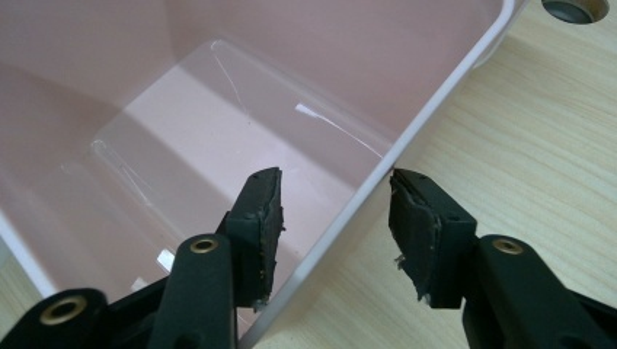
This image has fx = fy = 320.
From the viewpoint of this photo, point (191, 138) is 23.6 centimetres away.
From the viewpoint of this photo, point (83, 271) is 20.1 centimetres away.
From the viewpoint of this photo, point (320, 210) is 20.5 centimetres away.
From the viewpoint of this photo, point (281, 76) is 25.1 centimetres away.
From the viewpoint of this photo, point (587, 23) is 25.9 centimetres away.
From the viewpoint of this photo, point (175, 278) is 6.0 centimetres away.
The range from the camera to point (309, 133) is 22.8 centimetres.
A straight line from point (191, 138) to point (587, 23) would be 33.2 centimetres long.
